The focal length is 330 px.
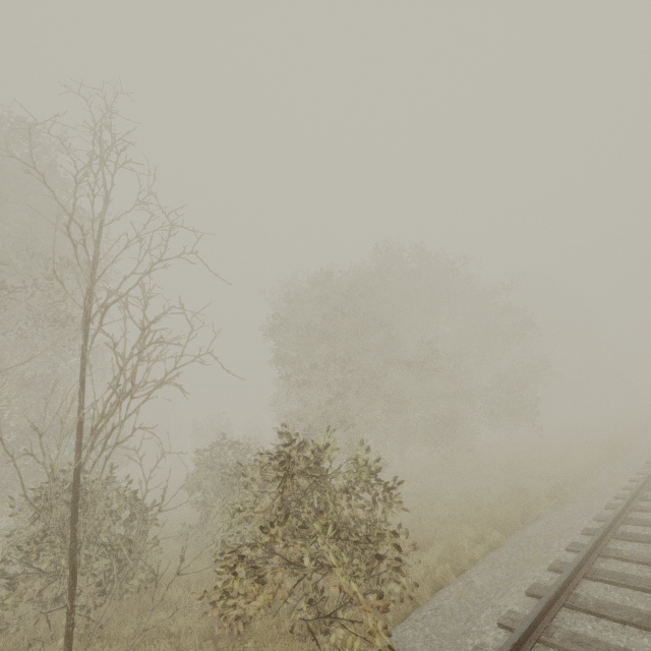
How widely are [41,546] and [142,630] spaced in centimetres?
360

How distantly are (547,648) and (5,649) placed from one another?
9.59 m

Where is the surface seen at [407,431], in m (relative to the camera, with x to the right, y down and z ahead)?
(5.13, 6.66, 20.41)

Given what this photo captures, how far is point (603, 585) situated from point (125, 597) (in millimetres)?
9345

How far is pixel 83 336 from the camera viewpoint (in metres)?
5.55

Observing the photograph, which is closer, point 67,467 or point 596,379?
point 67,467

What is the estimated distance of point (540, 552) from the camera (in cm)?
682

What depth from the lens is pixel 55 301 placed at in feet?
33.5

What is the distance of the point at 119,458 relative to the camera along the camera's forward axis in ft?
65.4

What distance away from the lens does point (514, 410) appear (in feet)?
64.3

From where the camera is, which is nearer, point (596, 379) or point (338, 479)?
point (338, 479)

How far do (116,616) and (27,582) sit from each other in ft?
6.44

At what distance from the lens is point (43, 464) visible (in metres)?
5.31

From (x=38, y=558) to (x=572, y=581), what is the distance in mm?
9890

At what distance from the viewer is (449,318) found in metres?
24.7

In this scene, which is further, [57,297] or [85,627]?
[57,297]

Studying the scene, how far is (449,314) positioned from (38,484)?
24153mm

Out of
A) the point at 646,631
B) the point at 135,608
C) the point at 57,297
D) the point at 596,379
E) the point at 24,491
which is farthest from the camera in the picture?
the point at 596,379

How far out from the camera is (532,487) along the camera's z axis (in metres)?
12.0

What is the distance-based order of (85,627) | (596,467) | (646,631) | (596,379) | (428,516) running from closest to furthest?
1. (646,631)
2. (85,627)
3. (428,516)
4. (596,467)
5. (596,379)

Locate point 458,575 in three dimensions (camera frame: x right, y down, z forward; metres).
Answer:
(2.88, 5.42, 7.07)

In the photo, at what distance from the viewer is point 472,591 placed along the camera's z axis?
5867 mm

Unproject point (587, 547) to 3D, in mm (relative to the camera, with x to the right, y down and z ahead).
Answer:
(4844, 4110, 6020)
